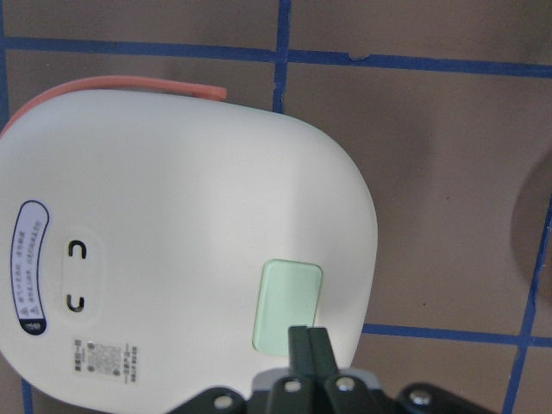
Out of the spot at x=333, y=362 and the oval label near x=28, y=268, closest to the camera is the spot at x=333, y=362.
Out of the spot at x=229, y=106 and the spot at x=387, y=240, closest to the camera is the spot at x=229, y=106.
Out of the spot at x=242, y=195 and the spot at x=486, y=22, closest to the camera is the spot at x=242, y=195.
